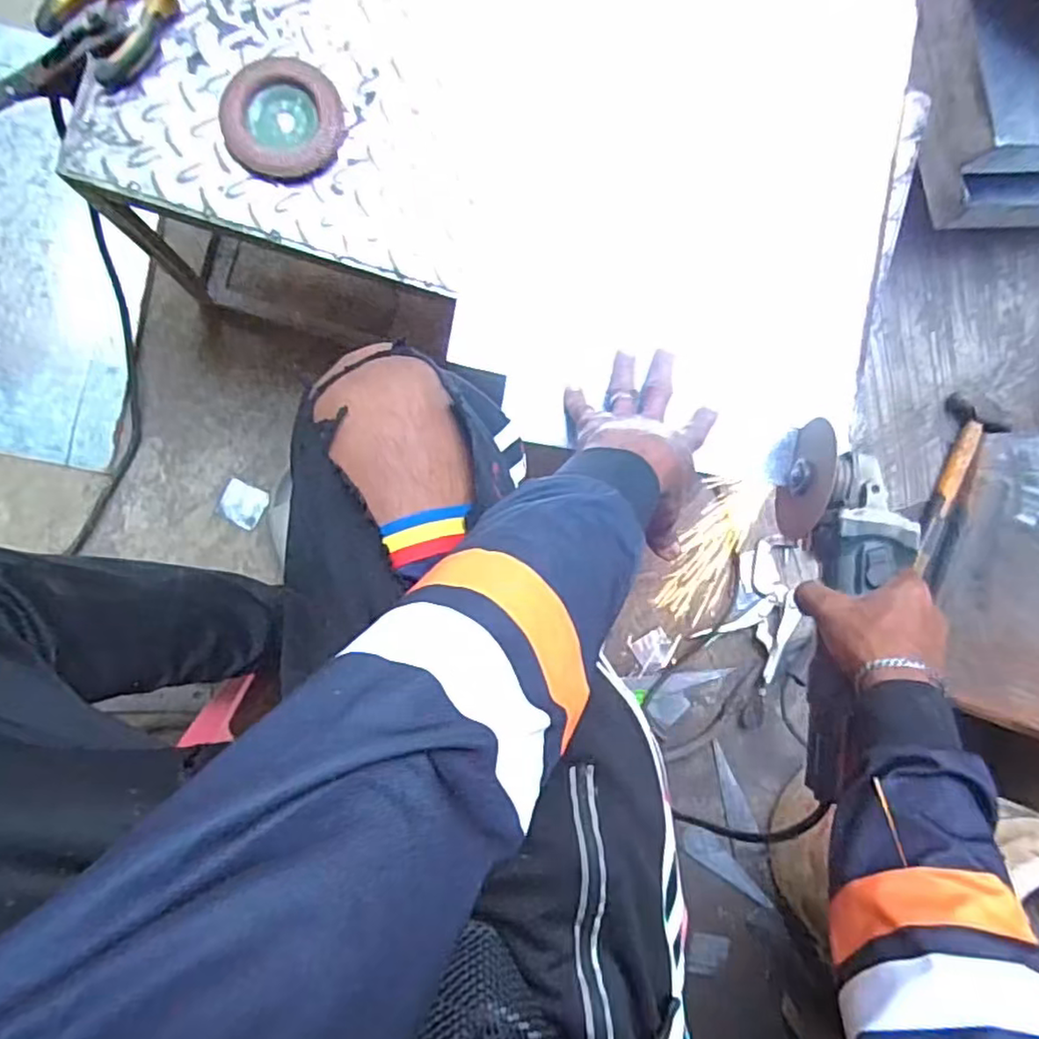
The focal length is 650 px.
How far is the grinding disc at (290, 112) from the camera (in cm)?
51.5
